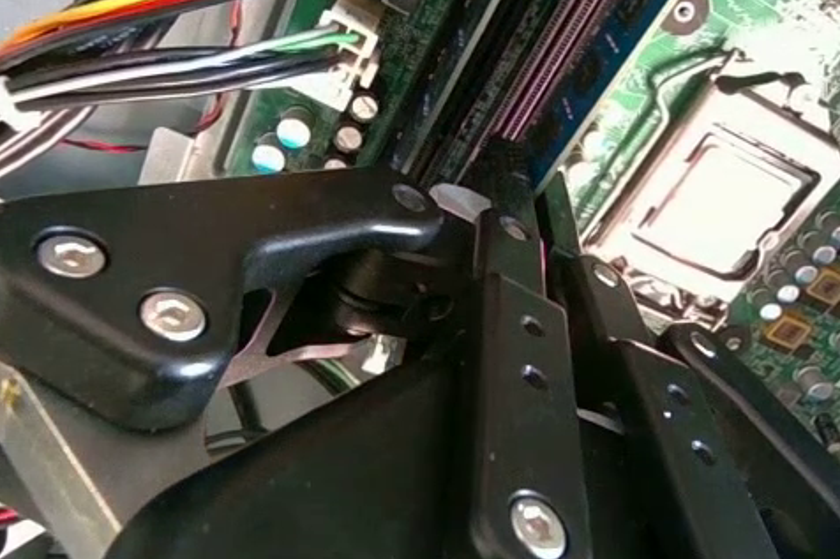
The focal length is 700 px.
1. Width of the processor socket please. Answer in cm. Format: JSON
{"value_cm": 5.5}
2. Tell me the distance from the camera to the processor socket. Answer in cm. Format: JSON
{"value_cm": 18.1}
